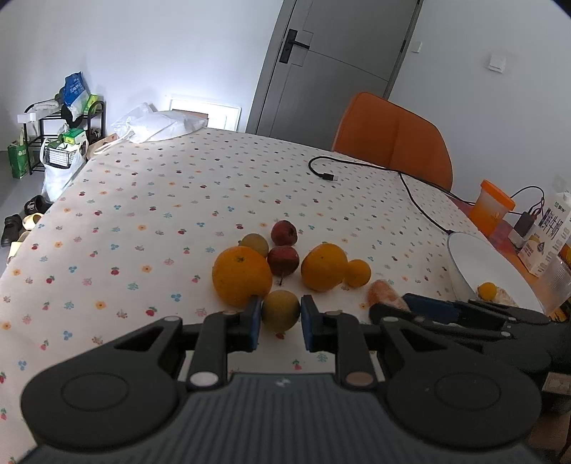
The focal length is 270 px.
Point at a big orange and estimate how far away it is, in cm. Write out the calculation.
Location: (242, 277)
Endpoints: (214, 290), (266, 260)
Size in the image = √((266 - 214)² + (290 - 260)²) = 60 px
Real size ≈ 4.0 cm
Depth = focal length · real size / size in the image = 270 · 4.0 / 60 = 18.0 cm
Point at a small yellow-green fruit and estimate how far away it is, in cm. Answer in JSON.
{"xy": [281, 309], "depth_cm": 13.6}
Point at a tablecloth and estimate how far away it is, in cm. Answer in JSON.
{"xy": [150, 200], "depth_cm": 24.4}
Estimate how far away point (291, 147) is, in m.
0.49
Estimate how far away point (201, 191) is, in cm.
28.3
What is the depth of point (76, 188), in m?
0.22
